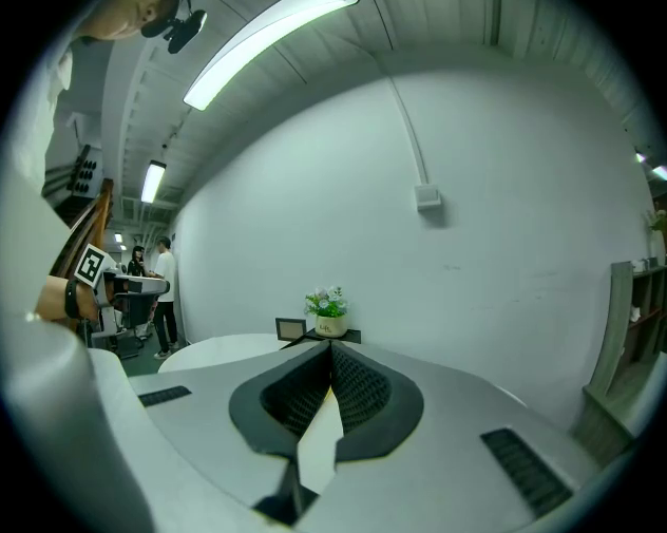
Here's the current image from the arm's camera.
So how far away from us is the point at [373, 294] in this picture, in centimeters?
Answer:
~62.8 cm
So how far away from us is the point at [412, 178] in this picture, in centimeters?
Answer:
~55.1 cm
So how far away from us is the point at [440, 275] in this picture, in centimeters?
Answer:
~51.4 cm
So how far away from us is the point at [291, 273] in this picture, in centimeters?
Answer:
~82.0 cm
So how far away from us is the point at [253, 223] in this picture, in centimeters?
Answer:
~97.7 cm
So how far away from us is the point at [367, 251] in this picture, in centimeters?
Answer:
~64.0 cm
